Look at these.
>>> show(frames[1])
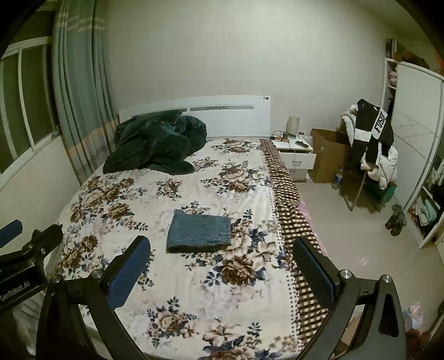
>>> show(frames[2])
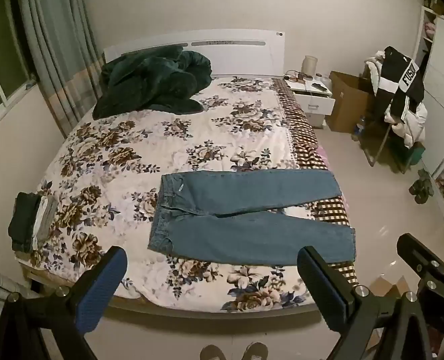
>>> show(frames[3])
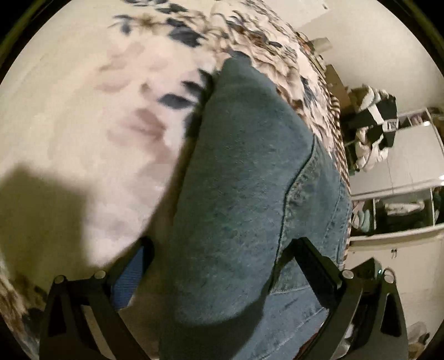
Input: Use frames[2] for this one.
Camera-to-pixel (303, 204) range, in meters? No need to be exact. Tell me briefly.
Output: About 1.0 m from the camera.
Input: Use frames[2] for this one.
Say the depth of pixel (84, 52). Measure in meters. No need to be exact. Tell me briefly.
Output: 1.7 m from the camera.
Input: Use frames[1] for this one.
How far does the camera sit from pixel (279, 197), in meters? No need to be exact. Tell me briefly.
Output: 1.2 m.
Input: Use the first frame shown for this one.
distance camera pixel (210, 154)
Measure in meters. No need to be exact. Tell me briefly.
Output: 1.9 m or so.
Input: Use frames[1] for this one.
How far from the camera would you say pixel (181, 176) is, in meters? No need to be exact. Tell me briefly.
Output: Around 1.5 m.
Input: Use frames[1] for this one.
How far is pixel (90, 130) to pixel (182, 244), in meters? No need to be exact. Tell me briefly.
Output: They're about 2.0 m apart.
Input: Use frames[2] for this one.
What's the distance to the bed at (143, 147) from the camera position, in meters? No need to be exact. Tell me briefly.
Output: 1.4 m.
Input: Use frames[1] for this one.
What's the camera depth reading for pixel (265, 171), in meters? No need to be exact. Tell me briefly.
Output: Roughly 1.5 m from the viewpoint.
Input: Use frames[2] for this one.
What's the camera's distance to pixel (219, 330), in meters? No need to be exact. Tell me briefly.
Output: It's about 1.1 m away.
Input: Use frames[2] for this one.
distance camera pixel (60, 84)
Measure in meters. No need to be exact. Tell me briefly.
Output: It's about 1.4 m away.
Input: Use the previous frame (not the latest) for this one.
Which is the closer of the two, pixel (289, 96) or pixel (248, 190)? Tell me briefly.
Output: That would be pixel (248, 190).
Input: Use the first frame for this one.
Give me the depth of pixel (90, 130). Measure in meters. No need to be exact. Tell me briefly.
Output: Maybe 1.7 m.
